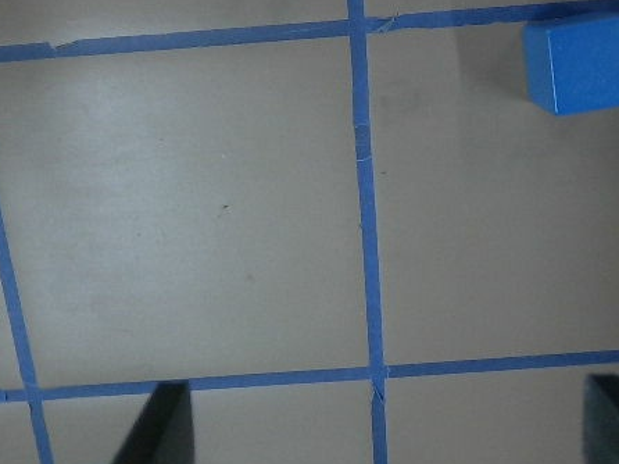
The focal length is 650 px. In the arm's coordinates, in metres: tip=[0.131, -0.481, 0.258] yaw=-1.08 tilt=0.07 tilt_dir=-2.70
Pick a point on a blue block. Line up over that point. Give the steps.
Blue block: pixel (580, 59)
Spot straight below the gripper: (356, 178)
Error right in the image ≈ 0.121 m
Error up in the image ≈ 0.074 m
Image right, in the arm's axes = (cos(yaw), sin(yaw)) = (cos(-1.08), sin(-1.08)) = (0.471, -0.882)
Image up, in the arm's axes = (-sin(yaw), cos(yaw)) = (0.882, 0.471)
Move = error right · image right + error up · image up = 0.121 · (0.471, -0.882) + 0.074 · (0.882, 0.471) = (0.122, -0.072) m
Target = tip + move = (0.131, -0.481) + (0.122, -0.072) = (0.253, -0.553) m
Length of the move = √(0.122² + (-0.072)²) = 0.142 m
Lined up before the move (within 0.02 m)? 0.142 ≥ 0.02, so no
